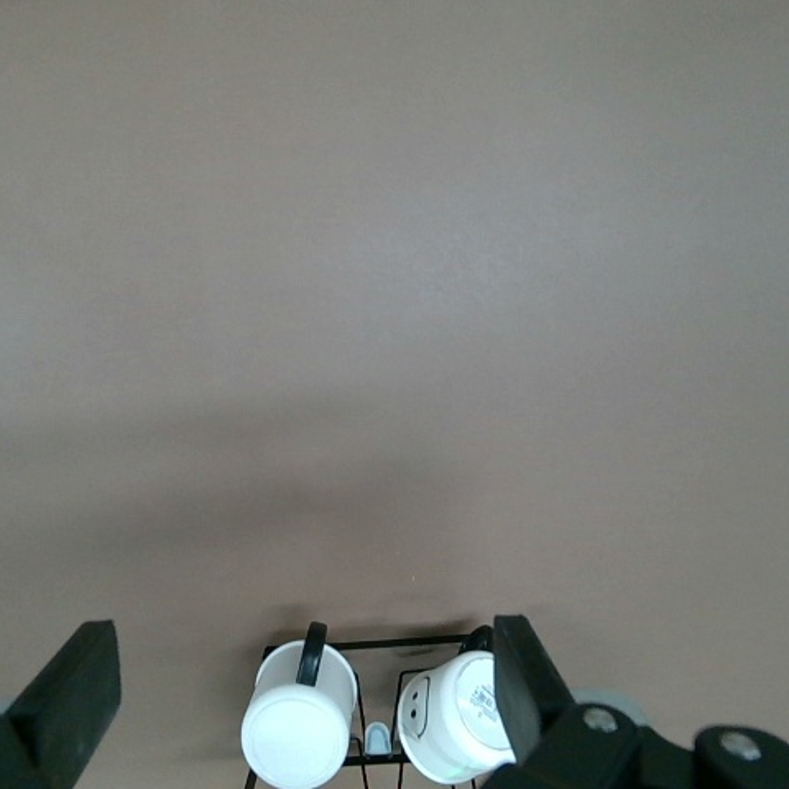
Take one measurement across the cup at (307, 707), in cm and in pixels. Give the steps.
Real span ≈ 8.4 cm
Edge pixels: (251, 698), (352, 714)
Apparent span = √((352 - 251)² + (714 - 698)²) = 102 px
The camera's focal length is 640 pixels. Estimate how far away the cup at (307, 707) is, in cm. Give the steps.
Depth = focal length × real span / apparent span = 640 × 8.4 / 102 = 52.7 cm
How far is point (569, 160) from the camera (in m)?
0.584
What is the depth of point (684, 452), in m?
0.614
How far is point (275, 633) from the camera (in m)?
0.651
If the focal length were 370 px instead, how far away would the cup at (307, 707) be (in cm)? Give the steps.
Depth = focal length × real span / apparent span = 370 × 8.4 / 102 = 30.5 cm
